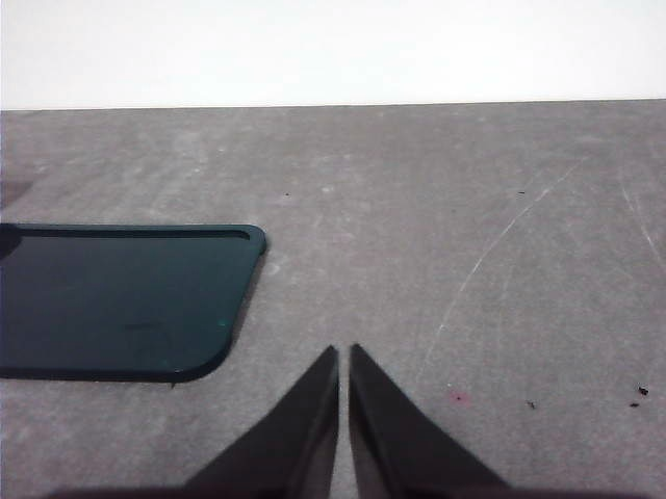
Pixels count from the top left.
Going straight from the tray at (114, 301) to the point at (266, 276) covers 10.5 cm.
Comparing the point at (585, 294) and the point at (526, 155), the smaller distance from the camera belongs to the point at (585, 294).
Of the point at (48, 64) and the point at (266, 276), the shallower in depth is the point at (266, 276).
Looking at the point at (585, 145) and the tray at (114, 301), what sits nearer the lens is the tray at (114, 301).
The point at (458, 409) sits 24.6 cm from the camera.
